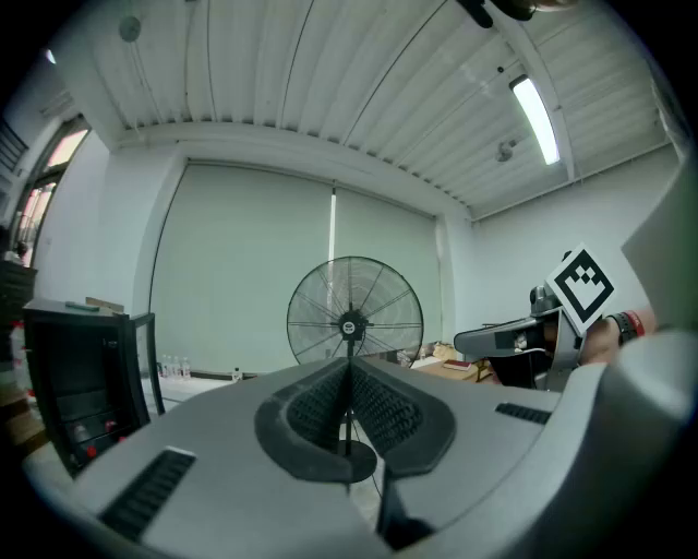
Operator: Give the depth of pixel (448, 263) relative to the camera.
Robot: It's 2632 millimeters away.
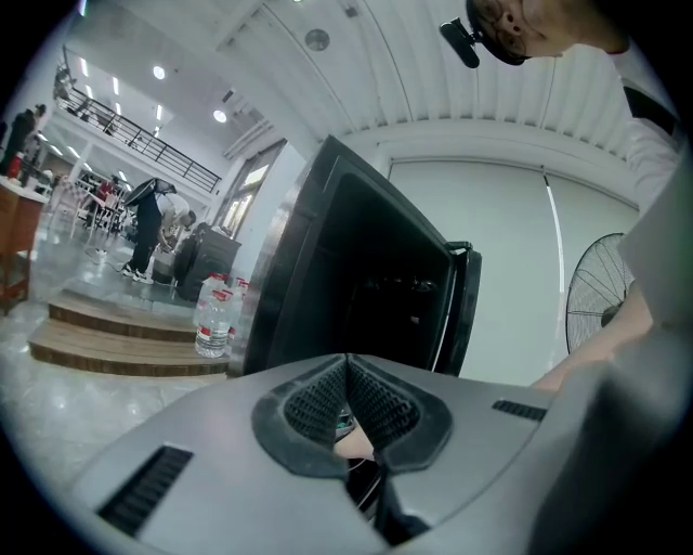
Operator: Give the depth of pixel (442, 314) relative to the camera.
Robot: It's 348 millimeters away.
